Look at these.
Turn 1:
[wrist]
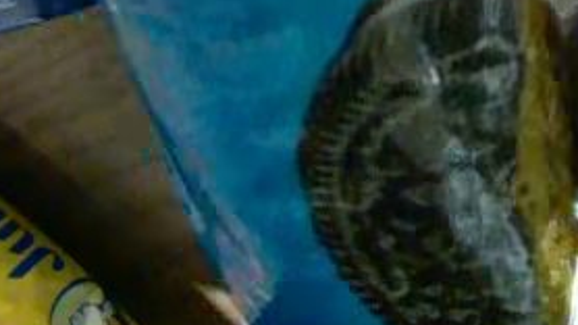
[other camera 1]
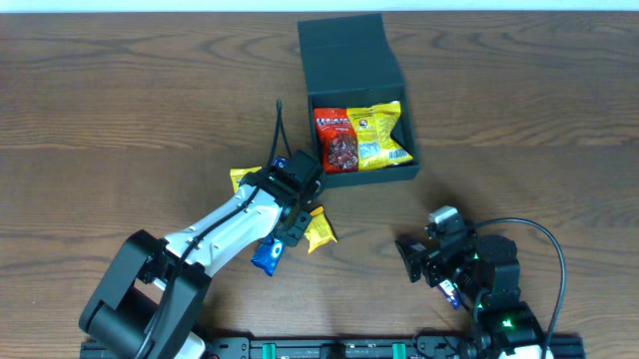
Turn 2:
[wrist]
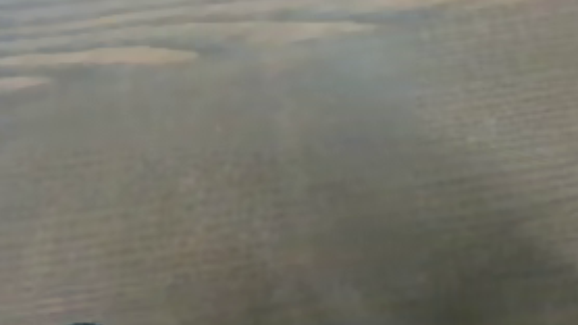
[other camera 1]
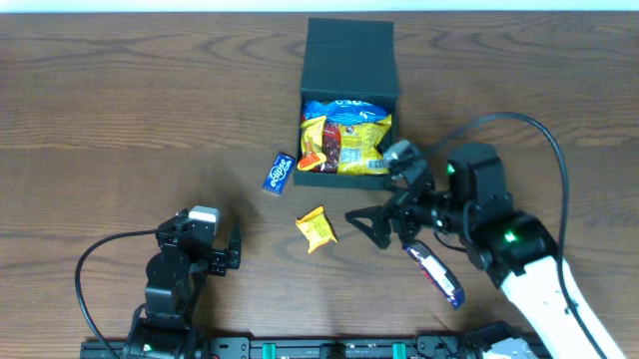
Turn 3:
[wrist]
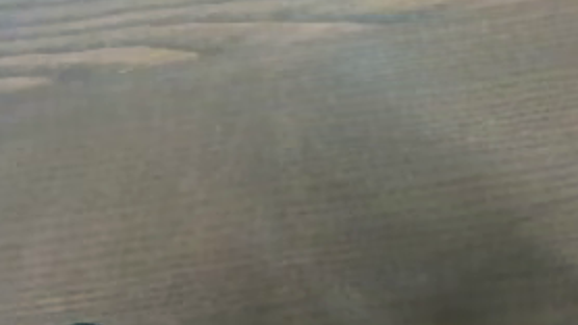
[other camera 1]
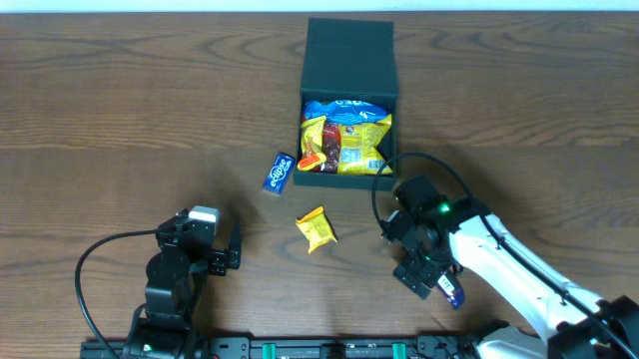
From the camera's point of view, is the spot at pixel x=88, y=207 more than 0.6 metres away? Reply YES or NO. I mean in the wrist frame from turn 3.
NO.

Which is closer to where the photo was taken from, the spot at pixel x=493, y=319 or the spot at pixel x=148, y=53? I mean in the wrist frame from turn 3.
The spot at pixel x=493, y=319.

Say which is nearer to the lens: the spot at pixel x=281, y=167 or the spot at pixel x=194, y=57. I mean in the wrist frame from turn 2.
The spot at pixel x=281, y=167.

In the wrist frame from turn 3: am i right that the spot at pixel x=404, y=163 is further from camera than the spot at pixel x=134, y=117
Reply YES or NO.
NO.

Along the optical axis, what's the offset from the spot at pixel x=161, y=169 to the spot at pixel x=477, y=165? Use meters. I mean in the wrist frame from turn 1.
About -0.049 metres.

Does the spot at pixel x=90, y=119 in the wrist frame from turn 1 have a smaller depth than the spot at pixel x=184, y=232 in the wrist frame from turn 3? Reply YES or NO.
YES.

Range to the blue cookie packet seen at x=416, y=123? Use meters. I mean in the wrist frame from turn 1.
About 0.057 metres.

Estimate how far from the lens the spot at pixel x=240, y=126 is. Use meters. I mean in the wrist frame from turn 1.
About 0.060 metres.

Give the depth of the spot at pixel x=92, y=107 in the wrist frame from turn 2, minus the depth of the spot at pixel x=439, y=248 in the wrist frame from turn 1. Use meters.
0.225 metres.

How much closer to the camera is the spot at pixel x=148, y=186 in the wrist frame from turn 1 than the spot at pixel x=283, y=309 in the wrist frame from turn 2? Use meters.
0.107 metres.

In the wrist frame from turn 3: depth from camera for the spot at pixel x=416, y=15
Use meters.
About 0.276 metres.

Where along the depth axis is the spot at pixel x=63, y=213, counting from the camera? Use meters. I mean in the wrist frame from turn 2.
About 0.257 metres.

